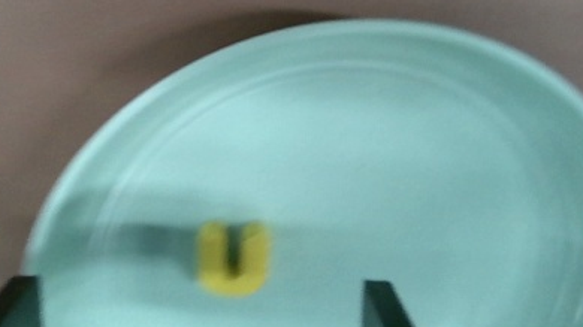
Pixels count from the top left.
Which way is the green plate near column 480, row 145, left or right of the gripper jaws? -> Right.
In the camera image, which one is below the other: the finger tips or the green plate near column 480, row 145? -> The finger tips.
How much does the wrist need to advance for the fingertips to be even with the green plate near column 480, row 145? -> 2.5 centimeters.
